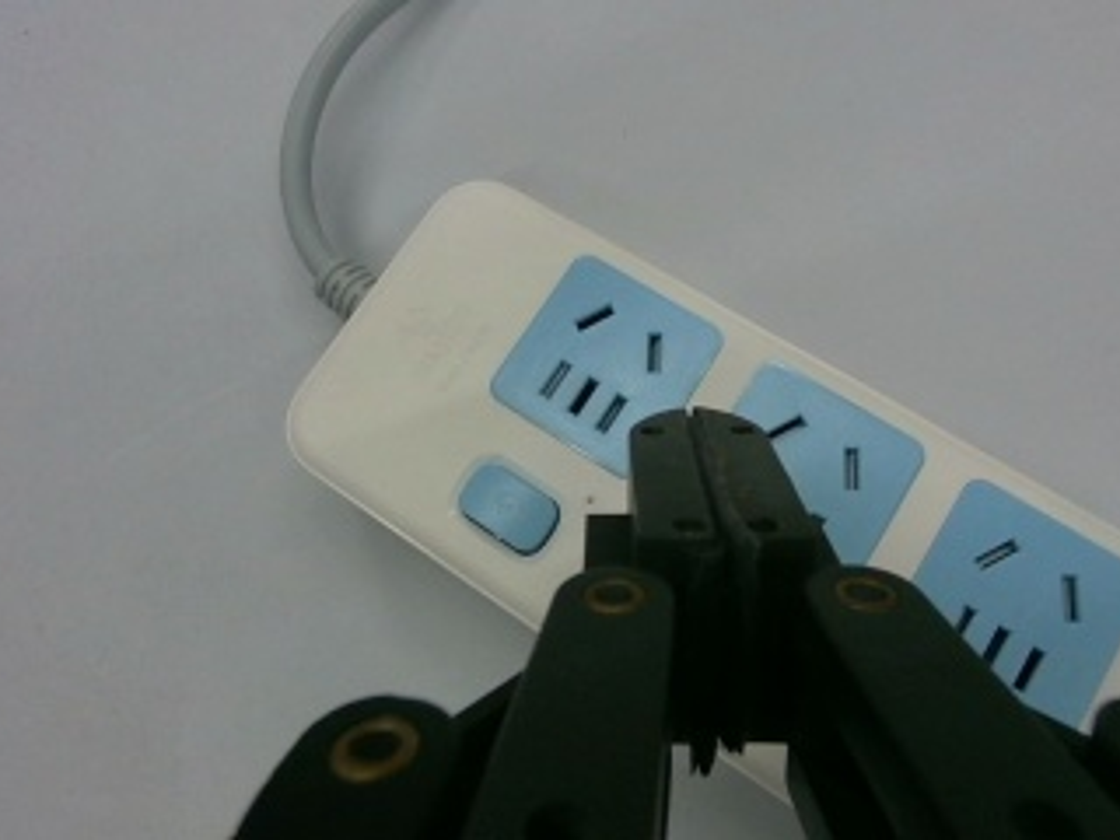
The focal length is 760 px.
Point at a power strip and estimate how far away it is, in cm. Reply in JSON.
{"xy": [519, 341], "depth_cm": 14.8}
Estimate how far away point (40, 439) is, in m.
0.184
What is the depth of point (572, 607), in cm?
6.9
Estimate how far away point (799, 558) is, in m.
0.077
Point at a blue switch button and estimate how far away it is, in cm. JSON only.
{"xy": [509, 509], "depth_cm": 13.9}
